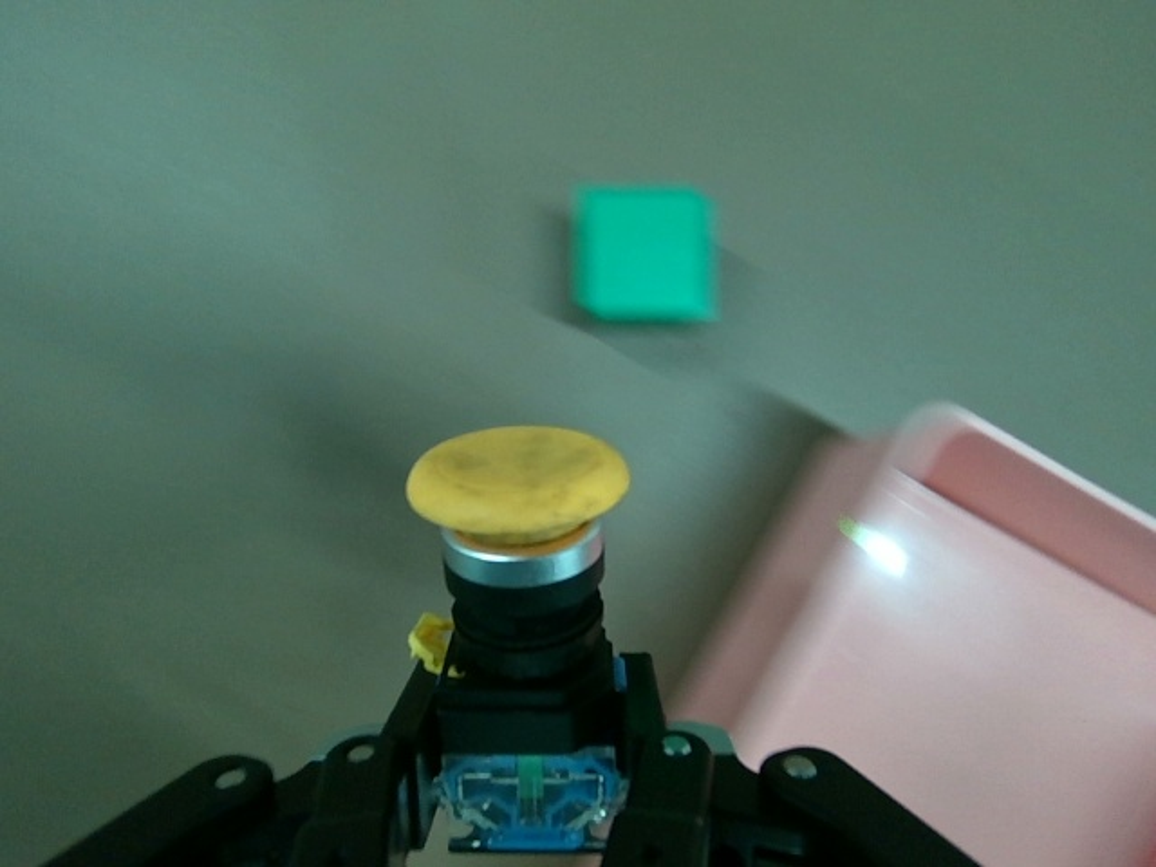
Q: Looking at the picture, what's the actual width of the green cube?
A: Somewhere near 5.4 centimeters.
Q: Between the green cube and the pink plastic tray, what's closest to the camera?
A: The green cube is closer to the camera.
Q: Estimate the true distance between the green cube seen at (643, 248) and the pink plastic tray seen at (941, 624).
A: Best guess: 22.2 centimeters.
